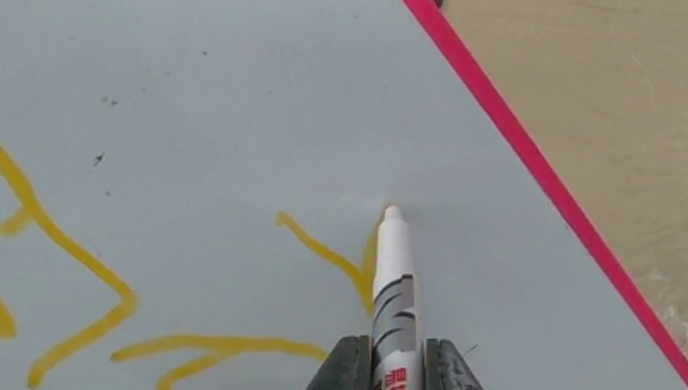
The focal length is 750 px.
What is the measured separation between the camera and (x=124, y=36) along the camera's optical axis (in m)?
0.139

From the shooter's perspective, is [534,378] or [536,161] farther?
[534,378]

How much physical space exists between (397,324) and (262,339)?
0.150ft

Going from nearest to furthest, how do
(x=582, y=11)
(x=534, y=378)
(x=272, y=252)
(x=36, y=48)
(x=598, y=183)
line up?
(x=36, y=48)
(x=272, y=252)
(x=534, y=378)
(x=598, y=183)
(x=582, y=11)

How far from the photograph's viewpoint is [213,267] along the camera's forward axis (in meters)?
0.159

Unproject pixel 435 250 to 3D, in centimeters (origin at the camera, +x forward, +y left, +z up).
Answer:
(17.9, -2.2, -1.4)

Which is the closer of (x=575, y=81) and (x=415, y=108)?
(x=415, y=108)

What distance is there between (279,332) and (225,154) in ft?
0.145

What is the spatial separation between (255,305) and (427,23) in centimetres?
7.2

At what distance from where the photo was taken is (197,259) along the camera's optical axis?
157 millimetres

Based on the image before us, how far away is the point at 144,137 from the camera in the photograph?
14.6cm

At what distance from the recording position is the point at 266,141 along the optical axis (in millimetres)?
155

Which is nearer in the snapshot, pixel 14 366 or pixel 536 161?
pixel 14 366

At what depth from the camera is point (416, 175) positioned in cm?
17.0

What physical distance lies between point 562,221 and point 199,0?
0.106 metres

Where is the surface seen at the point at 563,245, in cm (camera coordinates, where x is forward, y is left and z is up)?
(19.4, -5.9, -1.4)

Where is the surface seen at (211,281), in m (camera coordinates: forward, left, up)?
(0.160, 0.028, -0.019)

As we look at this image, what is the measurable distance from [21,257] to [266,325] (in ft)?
0.171

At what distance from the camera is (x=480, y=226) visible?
18.1cm

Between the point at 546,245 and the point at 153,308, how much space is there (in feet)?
0.327

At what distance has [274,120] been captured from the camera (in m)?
0.154

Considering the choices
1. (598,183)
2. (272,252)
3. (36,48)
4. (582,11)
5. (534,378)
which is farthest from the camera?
(582,11)

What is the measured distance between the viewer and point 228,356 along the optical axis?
16.7 cm
